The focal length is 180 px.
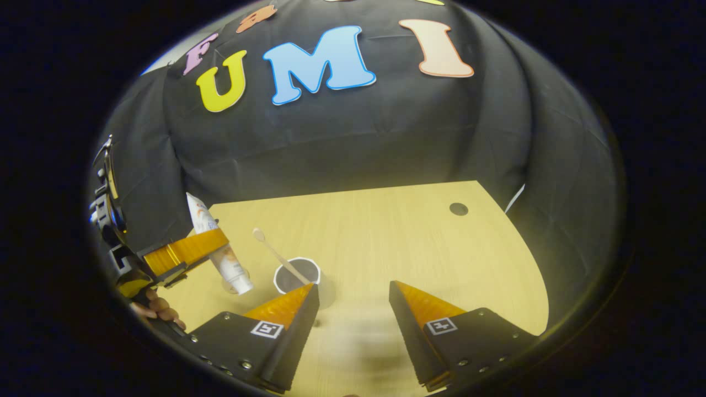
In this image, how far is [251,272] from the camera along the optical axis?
1.169 ft

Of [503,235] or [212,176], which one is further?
[212,176]

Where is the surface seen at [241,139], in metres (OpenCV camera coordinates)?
(-0.451, -0.290, 0.565)

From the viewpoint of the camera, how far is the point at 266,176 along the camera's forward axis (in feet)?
2.130

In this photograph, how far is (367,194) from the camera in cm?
56.3

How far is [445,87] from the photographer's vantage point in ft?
1.189

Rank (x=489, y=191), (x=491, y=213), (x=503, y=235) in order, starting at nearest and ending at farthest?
(x=503, y=235)
(x=491, y=213)
(x=489, y=191)

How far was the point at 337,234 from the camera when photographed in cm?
43.8

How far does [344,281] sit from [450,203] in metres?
0.372

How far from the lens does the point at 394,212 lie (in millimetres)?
473

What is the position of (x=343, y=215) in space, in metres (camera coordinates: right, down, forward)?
(-0.028, 0.040, 0.494)

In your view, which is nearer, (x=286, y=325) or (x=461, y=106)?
(x=286, y=325)

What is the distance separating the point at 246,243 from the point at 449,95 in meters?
0.787

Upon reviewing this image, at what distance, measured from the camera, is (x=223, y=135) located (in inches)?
21.77

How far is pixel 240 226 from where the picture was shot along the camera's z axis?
514 millimetres

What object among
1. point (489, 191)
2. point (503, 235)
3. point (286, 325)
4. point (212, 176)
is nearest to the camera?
point (286, 325)

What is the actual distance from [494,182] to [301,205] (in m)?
0.716

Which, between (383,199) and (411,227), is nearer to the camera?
(411,227)

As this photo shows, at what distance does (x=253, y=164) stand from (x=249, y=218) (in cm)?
25.3

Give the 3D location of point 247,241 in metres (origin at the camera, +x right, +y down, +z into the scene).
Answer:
(-0.317, 0.130, 0.449)

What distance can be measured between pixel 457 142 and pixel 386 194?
1.004ft

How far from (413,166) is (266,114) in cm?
55.2

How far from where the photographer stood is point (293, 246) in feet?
1.377
